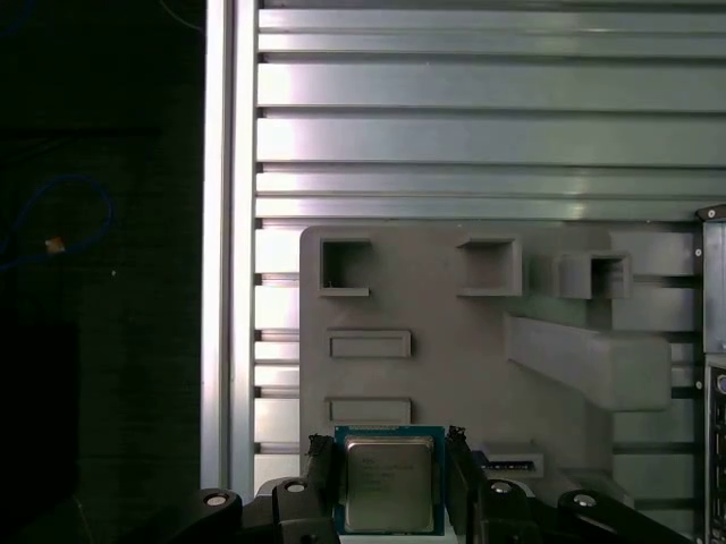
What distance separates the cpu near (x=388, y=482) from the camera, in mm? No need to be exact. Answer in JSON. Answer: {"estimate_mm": 146}
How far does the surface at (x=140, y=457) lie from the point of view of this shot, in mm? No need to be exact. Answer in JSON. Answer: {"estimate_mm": 1161}
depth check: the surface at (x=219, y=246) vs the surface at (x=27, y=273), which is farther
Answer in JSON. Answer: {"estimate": "surface at (x=27, y=273)"}
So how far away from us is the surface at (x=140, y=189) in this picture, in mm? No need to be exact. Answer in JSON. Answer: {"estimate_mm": 1182}
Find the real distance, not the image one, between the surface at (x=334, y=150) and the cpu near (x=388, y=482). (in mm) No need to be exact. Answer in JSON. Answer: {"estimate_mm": 237}
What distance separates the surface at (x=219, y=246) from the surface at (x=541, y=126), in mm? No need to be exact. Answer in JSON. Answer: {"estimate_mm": 246}
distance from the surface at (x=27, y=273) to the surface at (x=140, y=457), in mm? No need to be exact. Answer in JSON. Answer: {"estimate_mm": 568}
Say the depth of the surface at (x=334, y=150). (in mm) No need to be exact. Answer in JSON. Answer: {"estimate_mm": 320}
